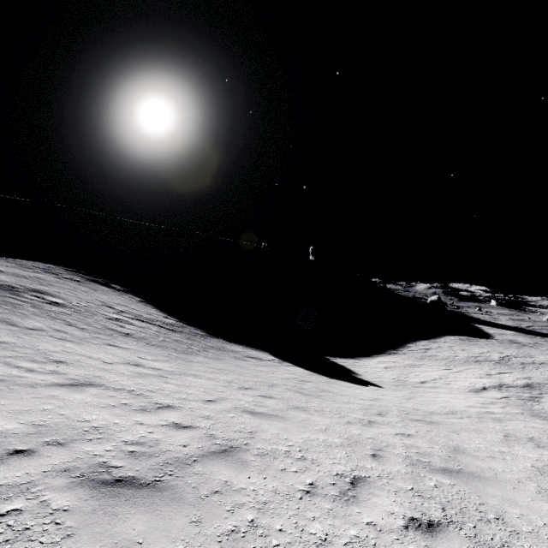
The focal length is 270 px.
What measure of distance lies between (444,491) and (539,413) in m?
11.1

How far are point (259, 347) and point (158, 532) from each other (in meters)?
20.7

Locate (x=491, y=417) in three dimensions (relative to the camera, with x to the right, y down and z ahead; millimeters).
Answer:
(8357, 5500, 10508)

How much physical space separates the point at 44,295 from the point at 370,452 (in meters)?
20.5

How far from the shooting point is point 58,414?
15.4 ft

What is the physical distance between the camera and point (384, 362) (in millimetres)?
23922

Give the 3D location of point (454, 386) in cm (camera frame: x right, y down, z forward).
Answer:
(1102, 688, 1675)

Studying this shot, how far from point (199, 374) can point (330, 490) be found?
7.37m

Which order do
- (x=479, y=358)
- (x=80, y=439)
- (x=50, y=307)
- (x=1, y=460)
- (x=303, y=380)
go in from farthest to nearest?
(x=479, y=358) → (x=50, y=307) → (x=303, y=380) → (x=80, y=439) → (x=1, y=460)

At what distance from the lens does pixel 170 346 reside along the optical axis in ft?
49.4

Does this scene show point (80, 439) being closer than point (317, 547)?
No

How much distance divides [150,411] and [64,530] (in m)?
3.22

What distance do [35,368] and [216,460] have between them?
572 cm

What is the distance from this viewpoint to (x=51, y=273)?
25797 mm

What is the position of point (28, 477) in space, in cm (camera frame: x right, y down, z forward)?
(-279, 231, 312)

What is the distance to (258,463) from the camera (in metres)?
4.49

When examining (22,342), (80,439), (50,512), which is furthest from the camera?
(22,342)

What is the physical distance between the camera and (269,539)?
9.61 feet

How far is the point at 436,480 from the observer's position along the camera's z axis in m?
4.93

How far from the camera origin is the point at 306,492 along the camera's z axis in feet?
12.8

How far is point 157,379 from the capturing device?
8.29m

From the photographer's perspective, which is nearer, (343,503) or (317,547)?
(317,547)

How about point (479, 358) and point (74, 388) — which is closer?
point (74, 388)
